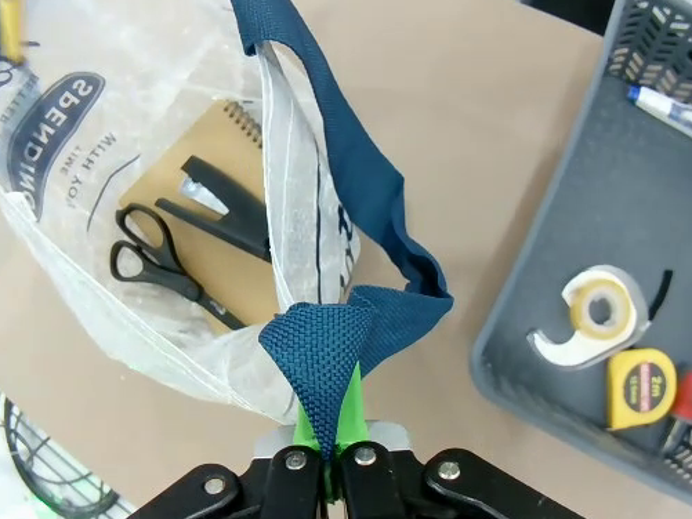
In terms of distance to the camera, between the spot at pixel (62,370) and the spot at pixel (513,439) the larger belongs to the spot at pixel (62,370).
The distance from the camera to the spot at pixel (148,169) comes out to forty-five centimetres.
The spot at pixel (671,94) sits thirty-seven centimetres from the camera.
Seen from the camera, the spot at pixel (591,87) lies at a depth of twenty-nine centimetres.
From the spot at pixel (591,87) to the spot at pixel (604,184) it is twelve centimetres.
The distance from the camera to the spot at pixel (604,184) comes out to thirty-nine centimetres.
